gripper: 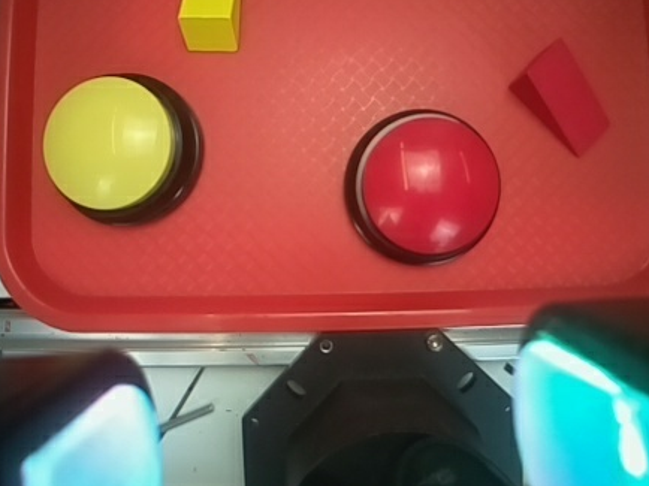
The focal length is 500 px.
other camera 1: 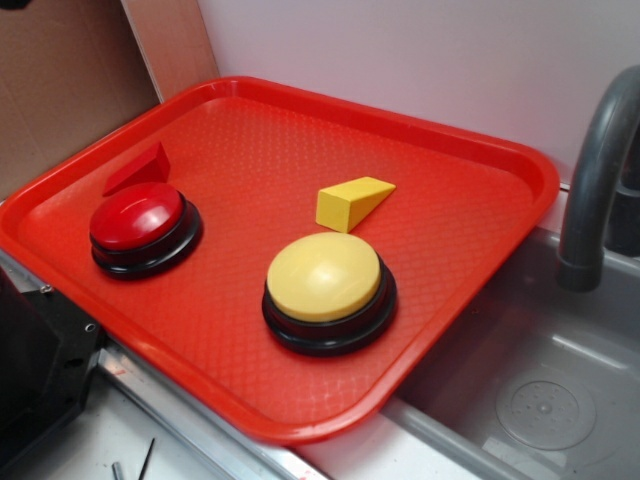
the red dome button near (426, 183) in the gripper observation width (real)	0.08 m
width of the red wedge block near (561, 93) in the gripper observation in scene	0.04 m
